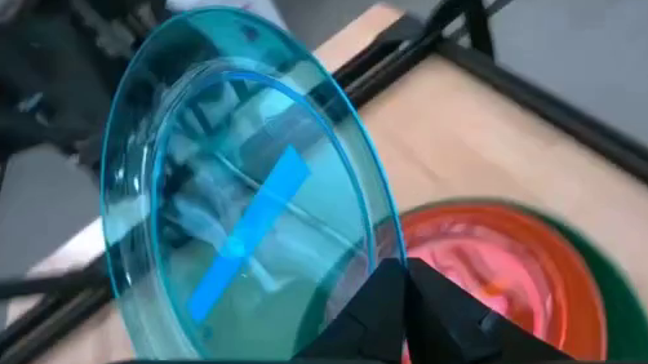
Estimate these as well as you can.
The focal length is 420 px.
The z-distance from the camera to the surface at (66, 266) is 64 centimeters.
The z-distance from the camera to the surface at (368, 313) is 7 centimeters.
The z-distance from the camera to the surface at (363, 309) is 7 centimeters.
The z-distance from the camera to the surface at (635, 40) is 134 centimeters.
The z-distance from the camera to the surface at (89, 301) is 55 centimeters.
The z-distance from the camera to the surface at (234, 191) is 16 centimeters.
